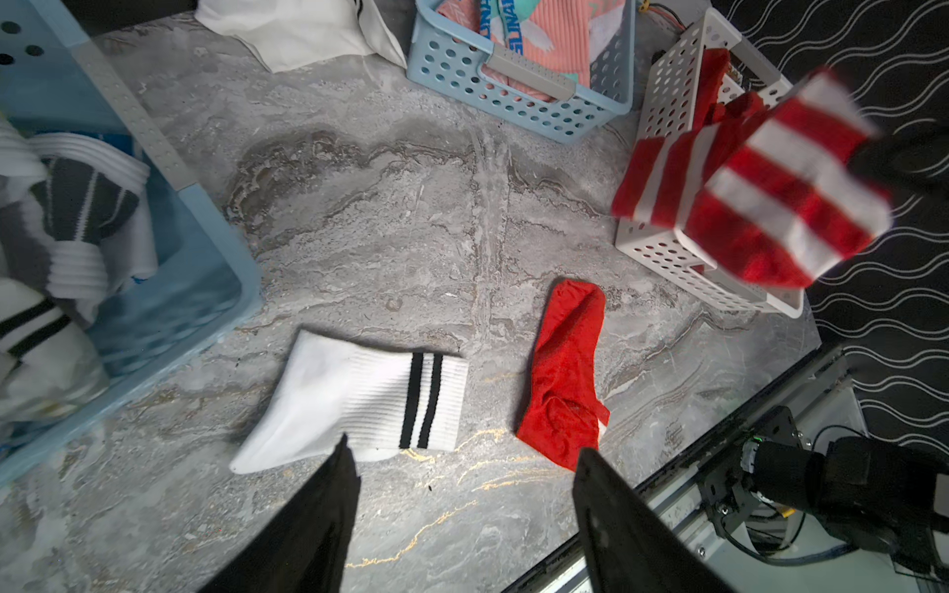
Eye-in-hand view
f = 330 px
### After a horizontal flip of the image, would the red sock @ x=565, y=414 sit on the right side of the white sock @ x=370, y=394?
no

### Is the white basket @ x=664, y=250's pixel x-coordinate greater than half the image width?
yes

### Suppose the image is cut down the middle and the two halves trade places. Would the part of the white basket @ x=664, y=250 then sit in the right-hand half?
no

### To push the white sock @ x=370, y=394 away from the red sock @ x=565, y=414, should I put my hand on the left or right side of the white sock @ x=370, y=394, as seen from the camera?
right

